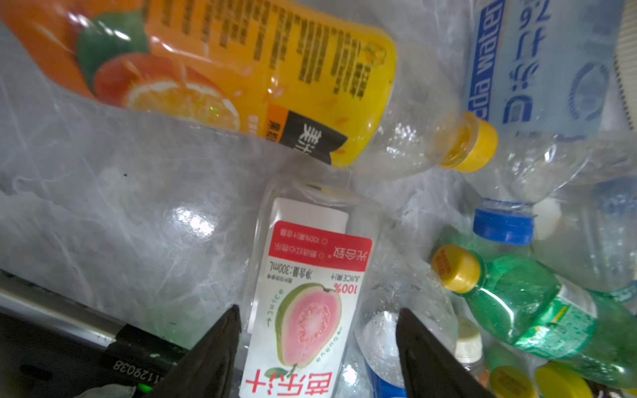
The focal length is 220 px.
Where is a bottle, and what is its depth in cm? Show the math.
Position in the image: (536, 311)
Edge pixels: (521, 349), (557, 275)
Size in the image = √((557 - 521)² + (349 - 275)²) = 82 px
True size ≈ 5.4 cm
Distance = focal length · true size / size in the image = 220 · 5.4 / 82 = 14.5 cm
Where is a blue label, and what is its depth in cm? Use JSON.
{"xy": [492, 15], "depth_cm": 13.8}
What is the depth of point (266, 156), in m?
0.143
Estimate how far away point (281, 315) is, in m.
0.109
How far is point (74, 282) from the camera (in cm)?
13.1
